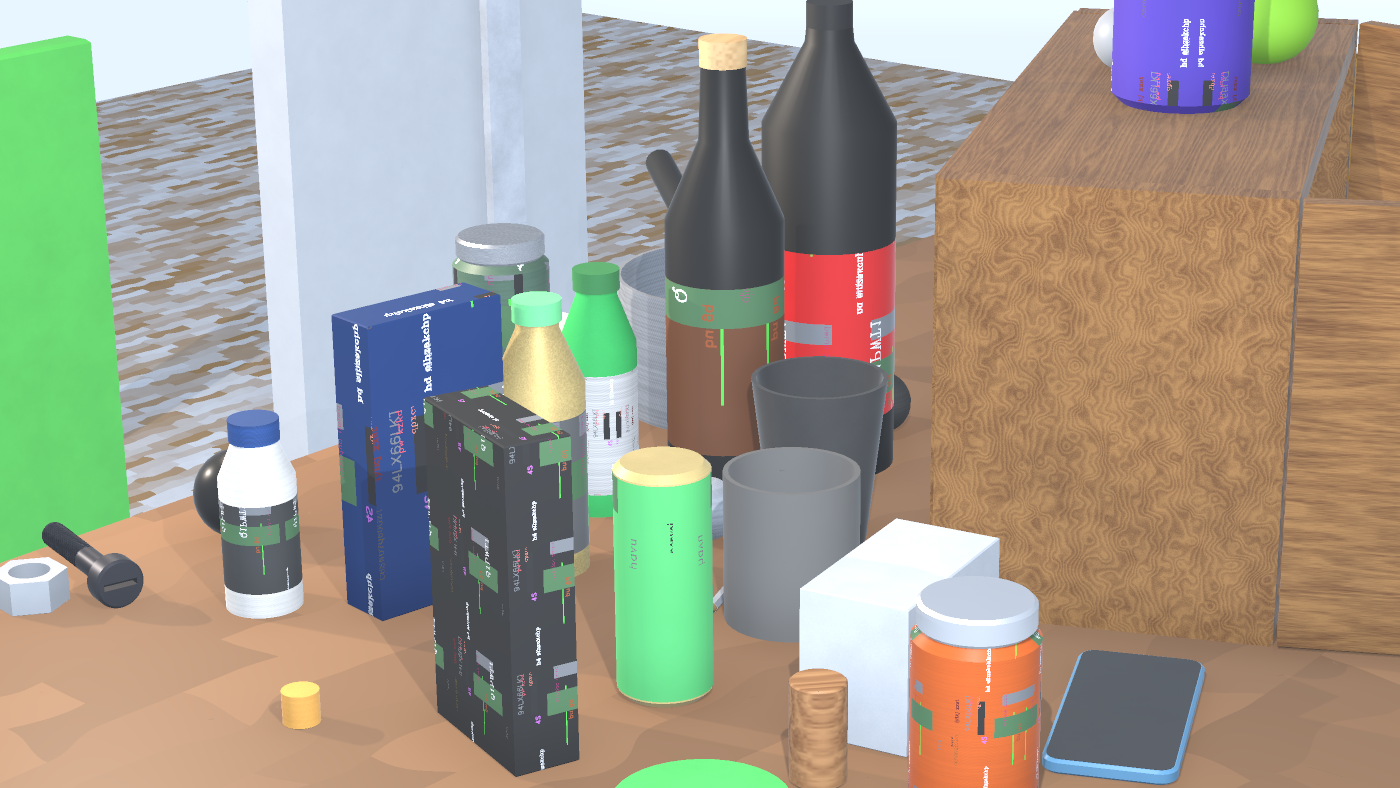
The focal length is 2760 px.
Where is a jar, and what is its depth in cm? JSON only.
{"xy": [975, 685], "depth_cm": 133.8}
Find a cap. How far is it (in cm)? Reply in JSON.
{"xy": [300, 705], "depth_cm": 147.1}
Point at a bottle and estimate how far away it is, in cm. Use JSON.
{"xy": [604, 375], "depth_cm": 173.6}
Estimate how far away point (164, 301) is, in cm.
524.4
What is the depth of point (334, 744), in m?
1.458
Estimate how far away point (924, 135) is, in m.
6.458
